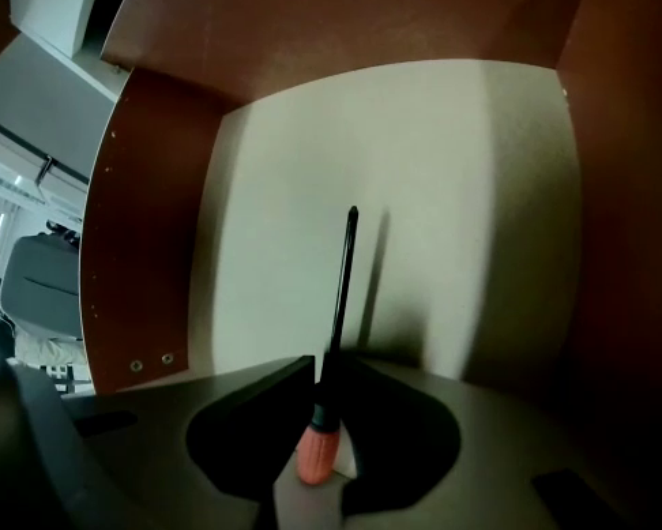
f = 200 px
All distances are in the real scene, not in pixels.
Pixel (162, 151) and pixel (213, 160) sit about 1.9 in from each other.
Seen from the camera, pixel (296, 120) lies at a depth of 4.8 in.
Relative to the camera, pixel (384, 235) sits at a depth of 3.9 in.
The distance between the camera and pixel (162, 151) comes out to 5.0 in.
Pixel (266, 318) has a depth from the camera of 5.1 in.
